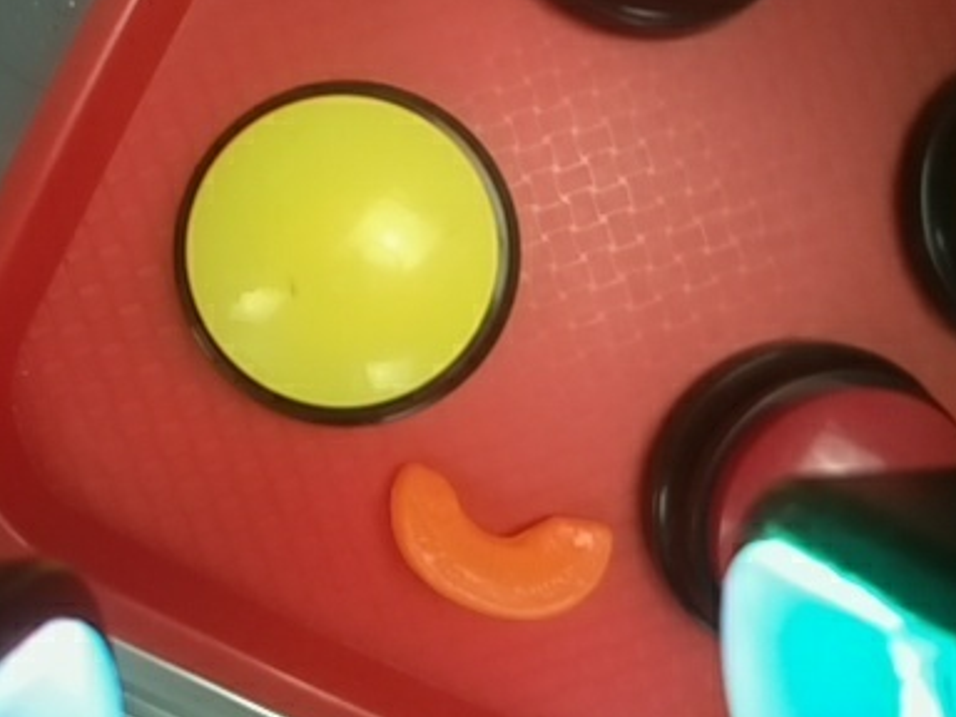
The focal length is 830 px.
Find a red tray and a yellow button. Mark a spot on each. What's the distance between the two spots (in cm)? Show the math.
Red tray: pixel (75, 327), depth ≈ 21.1 cm
Yellow button: pixel (344, 247), depth ≈ 17.7 cm
Gap in the image plane ≈ 7.6 cm
Depth gap = 21.1 - 17.7 = 3.4 cm
Distance = √(gap in the image plane² + depth gap²) = √(7.6² + 3.4²) = 8.3 cm
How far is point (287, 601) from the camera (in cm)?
21.9
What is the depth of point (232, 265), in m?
0.178
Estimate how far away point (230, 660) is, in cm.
20.7
